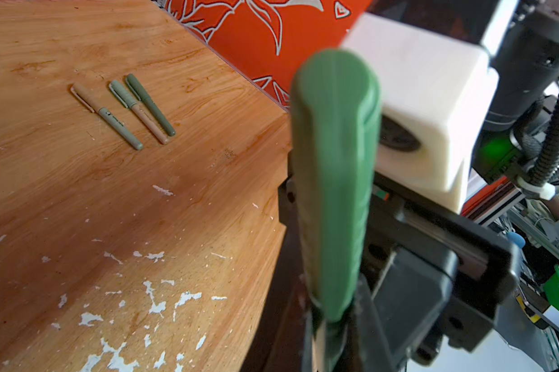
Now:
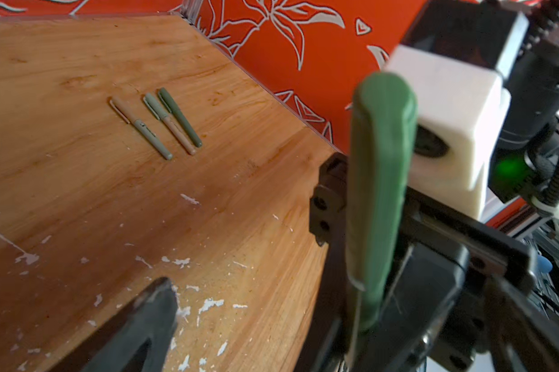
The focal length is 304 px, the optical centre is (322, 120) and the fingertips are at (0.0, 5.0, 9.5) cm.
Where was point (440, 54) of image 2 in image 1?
[413, 25]
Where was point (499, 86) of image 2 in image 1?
[484, 64]
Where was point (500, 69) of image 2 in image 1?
[486, 44]
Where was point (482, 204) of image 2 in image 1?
[461, 200]
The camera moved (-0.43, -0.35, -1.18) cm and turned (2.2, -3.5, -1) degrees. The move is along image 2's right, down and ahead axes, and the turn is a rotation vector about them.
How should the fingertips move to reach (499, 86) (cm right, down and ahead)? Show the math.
In image 1: (484, 64)
Lens distortion: small, but non-square pixels can throw off triangulation
Estimated depth ≈ 9.1 cm
Right of the camera = (x - centre x) × depth / focal length = (499 - 322) × 9.1 / 304 = 5.3 cm
Down from the camera = (y - centre y) × depth / focal length = (86 - 120) × 9.1 / 304 = -1.0 cm
Offset = (right, down, depth) - fingertips = (5.3, -1.0, 9.1) - (0.0, 5.0, 9.5) = (5.3, -6.0, -0.4) cm
Between the fingers? no
